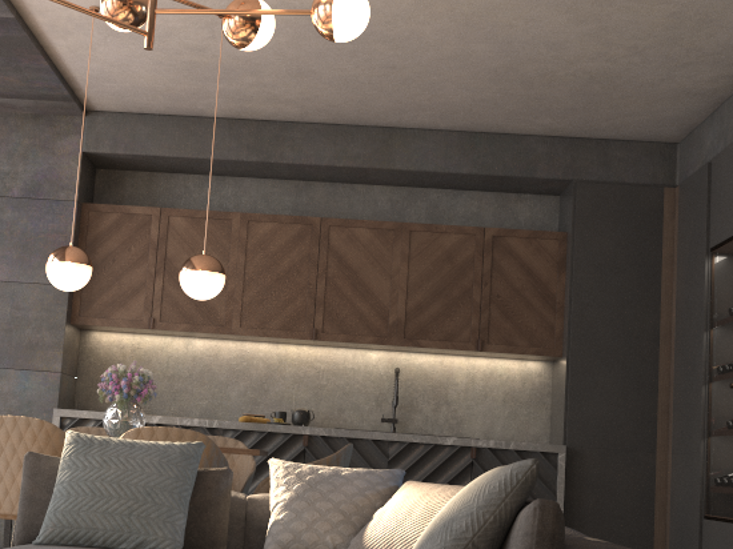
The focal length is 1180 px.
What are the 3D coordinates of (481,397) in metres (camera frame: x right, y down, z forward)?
(0.81, 0.87, 8.42)

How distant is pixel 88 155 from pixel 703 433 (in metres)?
4.47

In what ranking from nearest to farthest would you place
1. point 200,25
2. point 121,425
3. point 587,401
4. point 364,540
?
1. point 364,540
2. point 121,425
3. point 200,25
4. point 587,401

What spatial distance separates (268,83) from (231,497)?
363 cm

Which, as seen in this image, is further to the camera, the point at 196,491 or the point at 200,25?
the point at 200,25

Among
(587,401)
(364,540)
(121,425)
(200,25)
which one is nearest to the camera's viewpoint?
(364,540)

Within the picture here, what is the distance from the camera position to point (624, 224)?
8.12 meters

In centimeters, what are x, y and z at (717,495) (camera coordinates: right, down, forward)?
(201, 127, 696)

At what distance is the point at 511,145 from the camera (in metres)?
8.21

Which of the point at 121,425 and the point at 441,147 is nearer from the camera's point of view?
the point at 121,425

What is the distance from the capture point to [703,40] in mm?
6356

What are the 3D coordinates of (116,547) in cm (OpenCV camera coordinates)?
(-86, 94, 398)

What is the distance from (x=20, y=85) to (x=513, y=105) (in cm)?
318

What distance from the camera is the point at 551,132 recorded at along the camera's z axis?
815 cm

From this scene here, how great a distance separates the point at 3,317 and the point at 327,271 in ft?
7.41

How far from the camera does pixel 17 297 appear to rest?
7.94 m

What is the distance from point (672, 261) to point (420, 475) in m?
2.22

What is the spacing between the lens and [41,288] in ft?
26.1

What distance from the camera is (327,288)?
8159 mm

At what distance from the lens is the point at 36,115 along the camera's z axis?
8.14 meters

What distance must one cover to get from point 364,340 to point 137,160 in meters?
2.05

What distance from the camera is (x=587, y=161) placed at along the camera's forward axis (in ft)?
26.9
